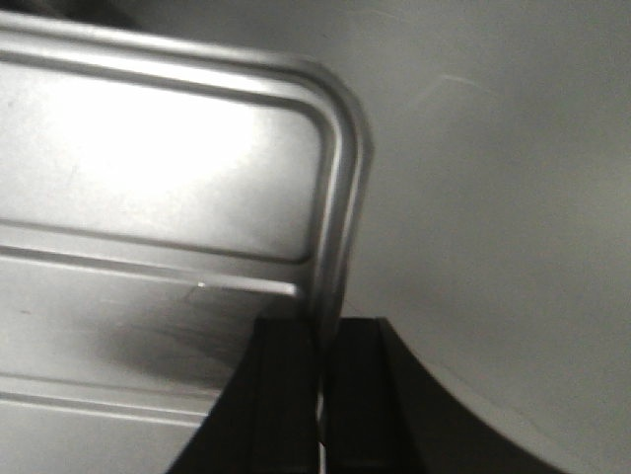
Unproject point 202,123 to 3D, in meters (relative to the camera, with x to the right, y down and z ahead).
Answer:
(-0.024, -0.021, 0.107)

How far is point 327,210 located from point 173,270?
0.040m

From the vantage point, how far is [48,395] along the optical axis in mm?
127

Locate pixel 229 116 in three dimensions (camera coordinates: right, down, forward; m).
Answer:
(-0.019, -0.023, 0.107)

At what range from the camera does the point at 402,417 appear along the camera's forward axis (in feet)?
0.248

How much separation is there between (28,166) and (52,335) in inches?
1.63

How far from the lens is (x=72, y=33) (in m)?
0.096

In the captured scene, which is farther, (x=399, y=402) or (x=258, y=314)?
(x=258, y=314)

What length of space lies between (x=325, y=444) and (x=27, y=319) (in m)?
0.081

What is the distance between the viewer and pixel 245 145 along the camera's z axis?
109 mm

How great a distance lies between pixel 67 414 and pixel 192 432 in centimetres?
3.3

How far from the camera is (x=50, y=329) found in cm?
12.0

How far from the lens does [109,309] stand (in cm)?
11.4

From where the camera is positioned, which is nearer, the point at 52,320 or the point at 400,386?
the point at 400,386

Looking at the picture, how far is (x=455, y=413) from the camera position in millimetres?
77

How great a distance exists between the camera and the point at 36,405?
129 millimetres

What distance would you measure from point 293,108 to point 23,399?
0.104 metres

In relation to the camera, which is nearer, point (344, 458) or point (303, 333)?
point (344, 458)

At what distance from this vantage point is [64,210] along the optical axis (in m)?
0.113

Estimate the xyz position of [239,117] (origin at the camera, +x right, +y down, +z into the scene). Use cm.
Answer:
(-1.6, -2.3, 10.6)
